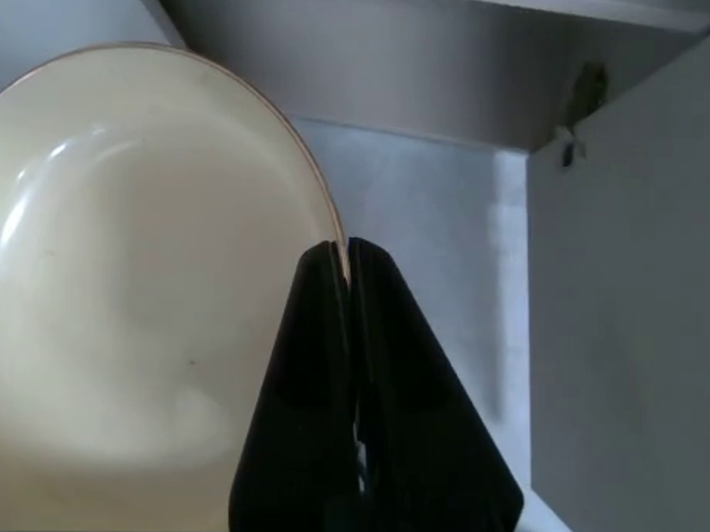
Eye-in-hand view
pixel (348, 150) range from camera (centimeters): 73.7
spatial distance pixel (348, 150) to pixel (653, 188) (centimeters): 42.5
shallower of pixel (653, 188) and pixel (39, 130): pixel (39, 130)
